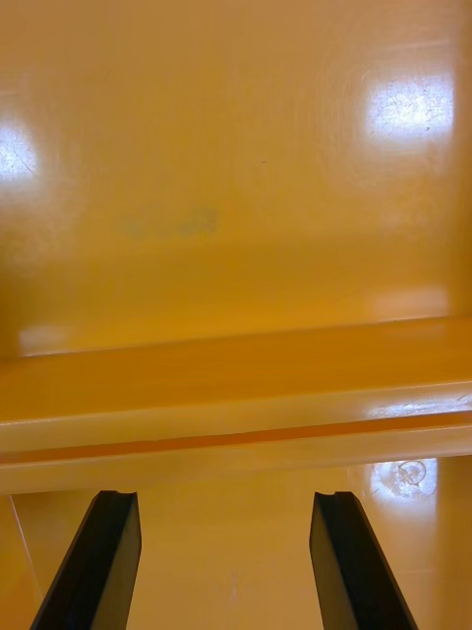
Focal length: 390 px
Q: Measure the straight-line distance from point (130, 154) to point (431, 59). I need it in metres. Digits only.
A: 0.149
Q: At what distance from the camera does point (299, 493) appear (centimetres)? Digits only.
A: 24.6
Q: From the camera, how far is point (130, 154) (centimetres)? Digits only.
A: 19.1
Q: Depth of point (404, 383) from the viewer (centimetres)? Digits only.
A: 16.0
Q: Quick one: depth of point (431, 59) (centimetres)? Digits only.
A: 17.9
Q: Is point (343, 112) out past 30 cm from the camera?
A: no
